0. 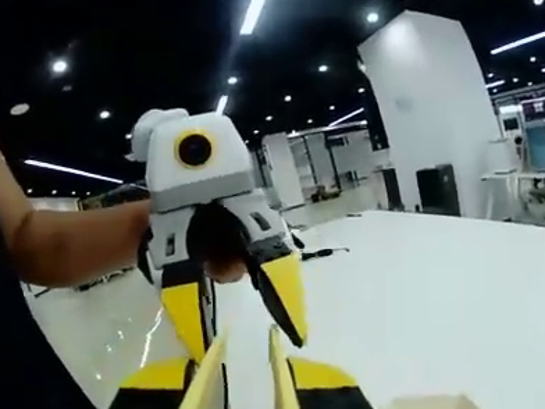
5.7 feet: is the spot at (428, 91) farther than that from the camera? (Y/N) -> Y.
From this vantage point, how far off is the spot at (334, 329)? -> Roughly 2.1 feet.
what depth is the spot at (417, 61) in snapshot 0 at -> Roughly 8.3 feet.
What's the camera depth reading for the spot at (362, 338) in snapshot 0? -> Roughly 1.9 feet.
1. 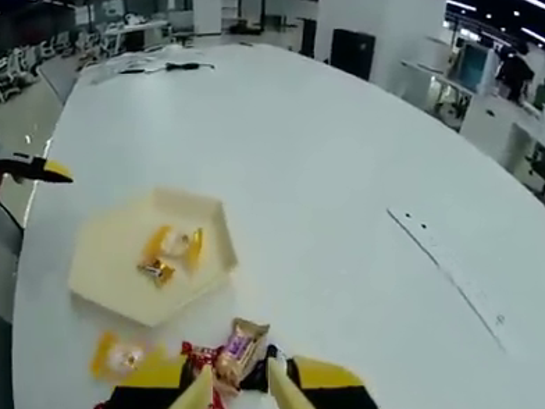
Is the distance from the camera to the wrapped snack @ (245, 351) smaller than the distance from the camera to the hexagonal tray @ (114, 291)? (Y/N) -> Y.
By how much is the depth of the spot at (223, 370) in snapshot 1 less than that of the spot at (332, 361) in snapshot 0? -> 0.9 feet.
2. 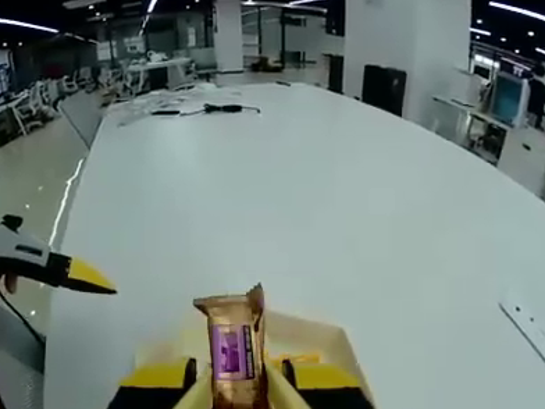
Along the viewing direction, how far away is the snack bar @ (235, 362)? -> Roughly 0.4 feet.
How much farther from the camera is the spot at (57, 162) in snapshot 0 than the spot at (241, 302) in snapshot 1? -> 12.9 feet.
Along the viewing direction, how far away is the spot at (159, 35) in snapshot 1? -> Roughly 15.0 feet.
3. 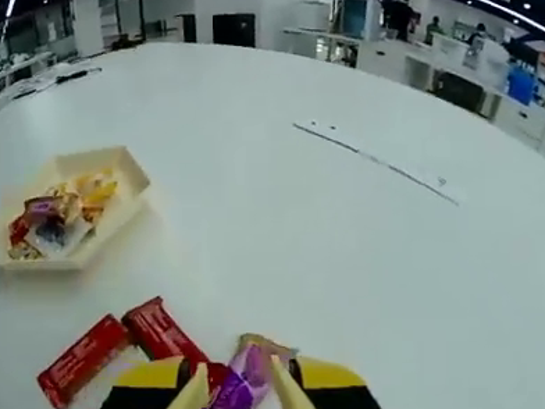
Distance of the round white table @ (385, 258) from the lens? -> Roughly 0.9 feet.
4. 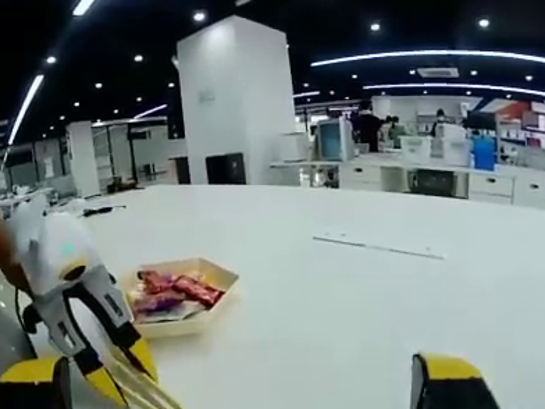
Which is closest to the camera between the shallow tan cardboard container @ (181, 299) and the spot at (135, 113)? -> The shallow tan cardboard container @ (181, 299).
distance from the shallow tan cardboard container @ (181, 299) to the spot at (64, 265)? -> Roughly 0.7 feet.
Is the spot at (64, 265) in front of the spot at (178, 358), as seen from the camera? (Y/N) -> Y.
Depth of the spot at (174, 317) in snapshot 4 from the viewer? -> Roughly 1.1 feet.
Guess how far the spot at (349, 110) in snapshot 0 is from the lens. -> Roughly 17.9 feet.
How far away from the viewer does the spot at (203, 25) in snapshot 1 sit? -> Roughly 17.2 feet.
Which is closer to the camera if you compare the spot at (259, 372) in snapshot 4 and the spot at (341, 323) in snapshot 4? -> The spot at (259, 372) in snapshot 4.
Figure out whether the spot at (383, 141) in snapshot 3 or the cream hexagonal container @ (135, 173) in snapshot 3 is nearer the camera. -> The cream hexagonal container @ (135, 173) in snapshot 3.
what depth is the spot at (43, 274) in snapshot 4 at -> Roughly 0.6 feet.
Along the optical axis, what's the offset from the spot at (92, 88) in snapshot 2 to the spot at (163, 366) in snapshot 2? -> Roughly -16.2 feet.
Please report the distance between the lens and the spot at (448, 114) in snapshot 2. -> Roughly 8.3 feet.
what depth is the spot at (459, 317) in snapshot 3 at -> Roughly 0.7 feet.
